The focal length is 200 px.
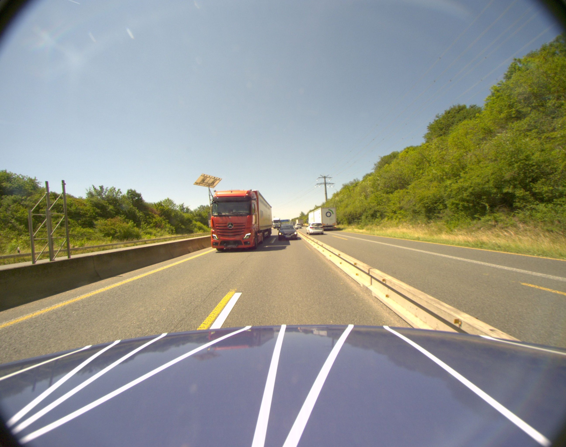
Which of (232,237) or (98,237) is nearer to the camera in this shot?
(232,237)

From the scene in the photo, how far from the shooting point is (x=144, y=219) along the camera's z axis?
45.3m

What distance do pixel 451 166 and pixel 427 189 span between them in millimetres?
2461

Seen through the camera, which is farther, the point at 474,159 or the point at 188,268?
the point at 474,159

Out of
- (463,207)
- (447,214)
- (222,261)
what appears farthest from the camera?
(447,214)

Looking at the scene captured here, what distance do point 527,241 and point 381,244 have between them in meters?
6.35

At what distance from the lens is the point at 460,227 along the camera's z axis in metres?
13.9

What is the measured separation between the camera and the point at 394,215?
78.1 ft

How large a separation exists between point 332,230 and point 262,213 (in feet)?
69.4

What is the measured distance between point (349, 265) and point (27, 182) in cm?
4735

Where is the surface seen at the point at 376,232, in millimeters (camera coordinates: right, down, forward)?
(10024, 801, 21634)

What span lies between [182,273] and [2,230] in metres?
31.8

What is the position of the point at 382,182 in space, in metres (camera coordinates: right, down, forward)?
(13.85, -6.07, 28.15)

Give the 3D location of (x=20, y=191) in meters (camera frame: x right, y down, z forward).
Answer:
(-36.11, -4.64, 27.20)

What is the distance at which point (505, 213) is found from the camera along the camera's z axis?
11.6m

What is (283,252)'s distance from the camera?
1146 cm

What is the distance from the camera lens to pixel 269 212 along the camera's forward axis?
923 inches

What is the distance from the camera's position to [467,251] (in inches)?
369

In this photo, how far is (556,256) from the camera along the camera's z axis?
7210 millimetres

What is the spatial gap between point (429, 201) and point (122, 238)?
4340cm

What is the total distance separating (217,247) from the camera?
1147cm

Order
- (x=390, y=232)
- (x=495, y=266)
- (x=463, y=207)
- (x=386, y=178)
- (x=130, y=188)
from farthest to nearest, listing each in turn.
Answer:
1. (x=130, y=188)
2. (x=386, y=178)
3. (x=390, y=232)
4. (x=463, y=207)
5. (x=495, y=266)

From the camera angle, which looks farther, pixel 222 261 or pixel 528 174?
pixel 528 174
